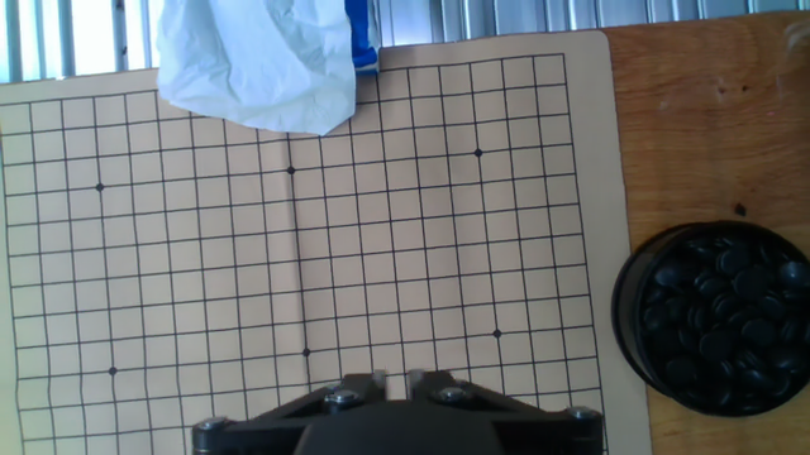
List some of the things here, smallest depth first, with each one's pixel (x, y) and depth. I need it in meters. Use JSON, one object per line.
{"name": "black go stone", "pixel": [782, 358], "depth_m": 0.383}
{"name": "black go stone", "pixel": [680, 370], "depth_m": 0.383}
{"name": "black go stone", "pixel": [753, 378], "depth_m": 0.383}
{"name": "black go stone", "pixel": [790, 330], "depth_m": 0.383}
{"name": "black go stone", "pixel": [758, 333], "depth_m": 0.384}
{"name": "black go stone", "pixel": [715, 346], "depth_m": 0.384}
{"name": "black go stone", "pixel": [770, 305], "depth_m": 0.384}
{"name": "black go stone", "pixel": [752, 283], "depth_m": 0.385}
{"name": "black go stone", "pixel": [654, 317], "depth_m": 0.385}
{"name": "black go stone", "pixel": [730, 262], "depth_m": 0.385}
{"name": "round black bowl", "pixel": [714, 317], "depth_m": 0.385}
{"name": "white plastic bag", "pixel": [275, 65], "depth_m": 0.392}
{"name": "blue plastic packet", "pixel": [366, 38], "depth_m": 0.396}

